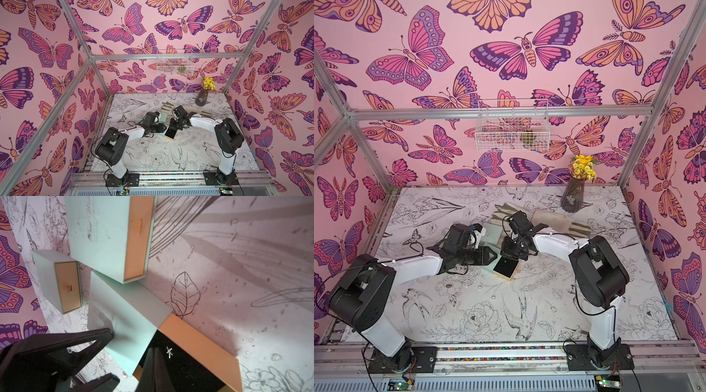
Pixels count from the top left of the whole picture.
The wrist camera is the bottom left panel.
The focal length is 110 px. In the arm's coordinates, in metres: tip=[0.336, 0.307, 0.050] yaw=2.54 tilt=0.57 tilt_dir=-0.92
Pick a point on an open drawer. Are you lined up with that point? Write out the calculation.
Open drawer: at (195, 335)
Going straight down, the gripper lands at: (164, 341)
Gap right in the image ≈ 0.027 m
Gap up in the image ≈ 0.010 m
Image right, in the arm's axes = (cos(yaw), sin(yaw)) = (cos(2.54), sin(2.54)) = (-0.824, 0.566)
Image up, in the arm's axes = (-sin(yaw), cos(yaw)) = (-0.566, -0.824)
Move = gap right × image right + gap up × image up = 0.027 × (-0.824, 0.566) + 0.010 × (-0.566, -0.824) = (-0.028, 0.007) m
Target = tip + move = (0.336, 0.307) + (-0.028, 0.007) = (0.308, 0.314) m
Distance to move = √((-0.028)² + 0.007²) = 0.029 m
Lined up (within 0.02 m)? 0.029 ≥ 0.02, so no
